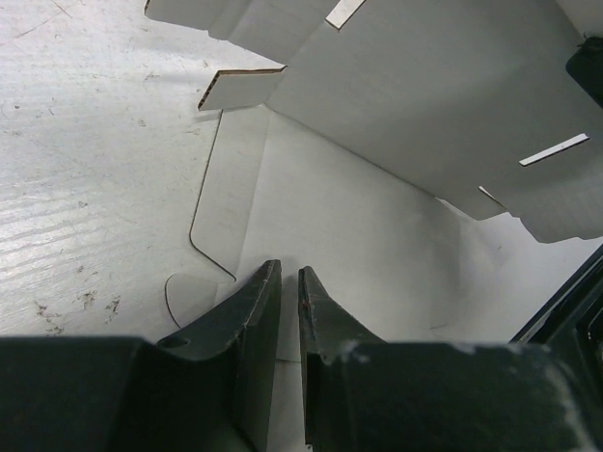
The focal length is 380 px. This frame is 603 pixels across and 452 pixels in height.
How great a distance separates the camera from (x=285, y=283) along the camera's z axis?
0.524ft

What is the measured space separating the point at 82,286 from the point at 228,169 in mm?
68

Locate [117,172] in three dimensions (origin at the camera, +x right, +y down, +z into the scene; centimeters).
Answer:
(-6.3, -1.9, 13.0)

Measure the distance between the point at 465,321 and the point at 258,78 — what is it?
0.18 meters

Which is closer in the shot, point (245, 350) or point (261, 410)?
point (245, 350)

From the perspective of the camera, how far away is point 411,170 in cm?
20.0

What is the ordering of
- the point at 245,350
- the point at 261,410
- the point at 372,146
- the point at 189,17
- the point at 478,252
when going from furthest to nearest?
the point at 478,252, the point at 372,146, the point at 189,17, the point at 261,410, the point at 245,350

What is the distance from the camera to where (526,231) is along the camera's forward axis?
282 mm

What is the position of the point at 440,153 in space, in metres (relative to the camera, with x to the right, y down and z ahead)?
(0.068, -0.035, 0.185)

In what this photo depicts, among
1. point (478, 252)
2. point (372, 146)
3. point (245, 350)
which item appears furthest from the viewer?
point (478, 252)

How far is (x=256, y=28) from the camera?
13.7 cm

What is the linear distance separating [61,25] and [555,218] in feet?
0.76

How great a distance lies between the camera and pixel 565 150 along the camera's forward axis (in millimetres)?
161

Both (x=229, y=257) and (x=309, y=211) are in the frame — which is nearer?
(x=229, y=257)

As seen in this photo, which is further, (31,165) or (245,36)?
(245,36)

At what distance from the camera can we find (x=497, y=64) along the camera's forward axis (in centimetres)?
13.7

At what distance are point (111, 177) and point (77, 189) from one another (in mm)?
11

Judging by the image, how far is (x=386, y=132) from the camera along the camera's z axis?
0.18m

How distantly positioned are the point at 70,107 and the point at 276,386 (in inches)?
4.92

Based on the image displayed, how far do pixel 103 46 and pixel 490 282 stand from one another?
24.3cm

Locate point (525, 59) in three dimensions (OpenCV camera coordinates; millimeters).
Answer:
(79, -59, 133)

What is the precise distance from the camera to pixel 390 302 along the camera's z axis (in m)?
0.19

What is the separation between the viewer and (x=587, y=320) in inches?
11.98
